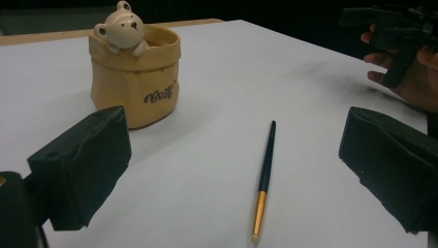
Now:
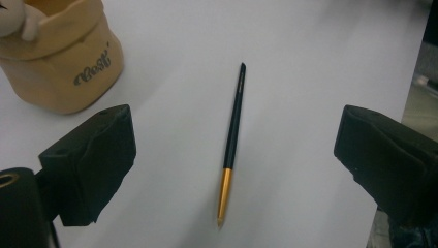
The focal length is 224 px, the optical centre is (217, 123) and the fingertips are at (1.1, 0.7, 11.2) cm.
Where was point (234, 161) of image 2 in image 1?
[268, 186]
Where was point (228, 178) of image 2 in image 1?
[263, 199]
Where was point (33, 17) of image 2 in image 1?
[143, 44]
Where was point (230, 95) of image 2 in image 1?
[263, 140]
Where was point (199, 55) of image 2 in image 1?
[237, 111]
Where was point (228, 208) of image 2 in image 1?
[263, 226]
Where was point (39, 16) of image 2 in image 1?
[146, 45]
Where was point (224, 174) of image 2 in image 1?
[259, 196]
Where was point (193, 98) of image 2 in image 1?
[230, 137]
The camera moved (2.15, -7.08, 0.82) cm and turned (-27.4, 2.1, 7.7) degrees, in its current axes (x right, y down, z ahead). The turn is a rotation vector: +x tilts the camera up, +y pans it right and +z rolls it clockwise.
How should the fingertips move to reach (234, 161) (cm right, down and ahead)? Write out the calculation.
In image 1: (268, 186)
Lens distortion: small
With the camera's turn undone = (268, 186) rotated by (27.4, -2.1, -7.7) degrees = (259, 70)
Disparity in y = 70 - 161 = -91 px
Pixels from centre = 70 - 123 = -53 px
Depth = (focal length · move down - pixels from centre · move ahead) / disparity = (224 · (-7.08) - (-53) · 0.82) / (-91) = (-1585.92 - (-43.46)) / (-91) = -1542.46 / (-91) = 17.0 cm
Right of the camera = (x - centre x) · depth / focal length = (234 - 217) · 17.0 / 224 = 1.3 cm
Down from the camera = (y - centre y) · depth / focal length = (161 - 123) · 17.0 / 224 = 2.9 cm
From the fingertips = (right, down, depth) - fingertips = (1.3, 2.9, 17.0) - (1.1, 0.7, 11.2) = (0.2, 2.2, 5.8) cm
Between the fingers? no
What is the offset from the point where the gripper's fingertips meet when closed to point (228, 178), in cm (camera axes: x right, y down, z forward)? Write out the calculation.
In image 1: (263, 199)
Lens distortion: small
With the camera's turn undone = (263, 199) rotated by (27.4, -2.1, -7.7) degrees = (255, 83)
Disparity in y = 83 - 178 = -95 px
Pixels from centre = 83 - 123 = -40 px
Depth = (focal length · move down - pixels from centre · move ahead) / disparity = (224 · (-7.08) - (-40) · 0.82) / (-95) = (-1585.92 - (-32.8)) / (-95) = -1553.12 / (-95) = 16.3 cm
Right of the camera = (x - centre x) · depth / focal length = (228 - 217) · 16.3 / 224 = 0.8 cm
Down from the camera = (y - centre y) · depth / focal length = (178 - 123) · 16.3 / 224 = 4.0 cm
From the fingertips = (right, down, depth) - fingertips = (0.8, 4.0, 16.3) - (1.1, 0.7, 11.2) = (-0.3, 3.3, 5.1) cm
Between the fingers? no
